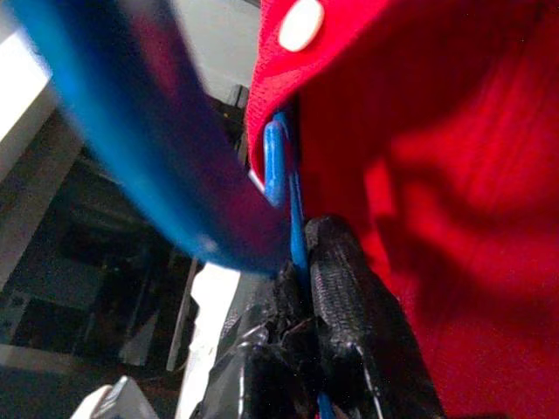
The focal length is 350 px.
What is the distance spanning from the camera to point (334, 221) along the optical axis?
0.08 metres

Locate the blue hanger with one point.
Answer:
(148, 131)

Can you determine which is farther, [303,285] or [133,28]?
[303,285]

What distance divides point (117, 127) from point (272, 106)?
0.118 feet

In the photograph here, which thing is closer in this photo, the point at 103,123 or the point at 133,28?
the point at 133,28

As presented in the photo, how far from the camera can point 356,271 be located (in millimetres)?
68

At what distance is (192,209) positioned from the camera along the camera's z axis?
0.241 feet

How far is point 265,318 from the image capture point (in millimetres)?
64

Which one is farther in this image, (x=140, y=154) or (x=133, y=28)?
(x=140, y=154)

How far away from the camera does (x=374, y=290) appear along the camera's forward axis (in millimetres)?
67

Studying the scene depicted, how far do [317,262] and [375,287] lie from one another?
1.2cm

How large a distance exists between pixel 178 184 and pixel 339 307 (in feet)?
0.13

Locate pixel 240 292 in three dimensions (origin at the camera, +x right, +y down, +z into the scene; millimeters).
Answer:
(-8, 17, 71)

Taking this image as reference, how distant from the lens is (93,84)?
0.219ft

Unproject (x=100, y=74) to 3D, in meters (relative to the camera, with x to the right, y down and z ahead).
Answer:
(-0.033, -0.024, 0.065)

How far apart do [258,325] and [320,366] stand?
1.3cm

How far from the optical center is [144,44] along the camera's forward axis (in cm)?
5.8

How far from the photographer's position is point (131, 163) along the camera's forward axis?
7.4 centimetres
